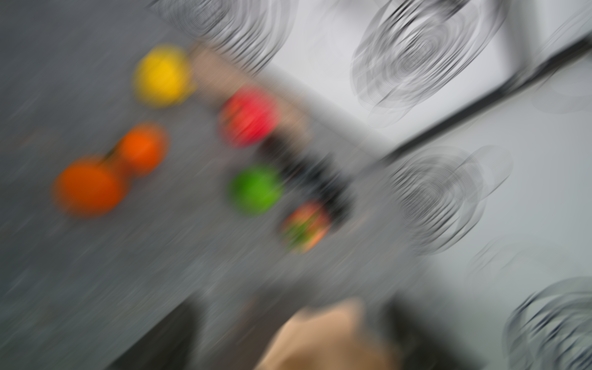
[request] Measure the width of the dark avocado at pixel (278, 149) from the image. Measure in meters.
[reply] 0.059 m
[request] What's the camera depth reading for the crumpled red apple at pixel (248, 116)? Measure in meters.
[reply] 0.293 m
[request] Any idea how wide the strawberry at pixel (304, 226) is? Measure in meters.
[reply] 0.052 m
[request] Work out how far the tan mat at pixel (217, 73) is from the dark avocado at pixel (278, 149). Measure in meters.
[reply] 0.172 m
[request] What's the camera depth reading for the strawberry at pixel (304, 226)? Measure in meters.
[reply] 0.300 m
